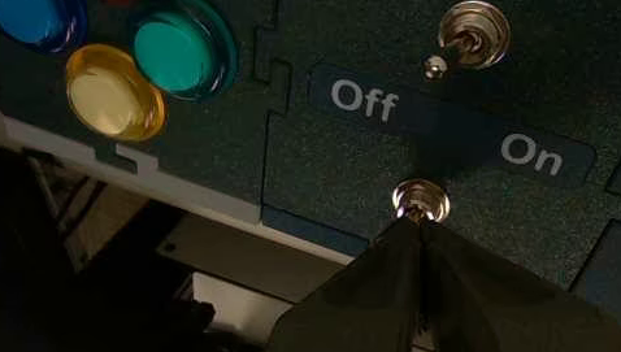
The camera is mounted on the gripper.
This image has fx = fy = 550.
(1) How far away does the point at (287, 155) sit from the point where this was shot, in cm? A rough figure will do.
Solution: Depth: 17 cm.
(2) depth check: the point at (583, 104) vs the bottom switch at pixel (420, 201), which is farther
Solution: That would be the bottom switch at pixel (420, 201).
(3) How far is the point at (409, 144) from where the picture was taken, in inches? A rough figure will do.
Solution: I'd estimate 6 in.
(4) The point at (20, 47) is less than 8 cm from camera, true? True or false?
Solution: false
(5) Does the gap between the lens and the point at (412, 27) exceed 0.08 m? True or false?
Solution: true
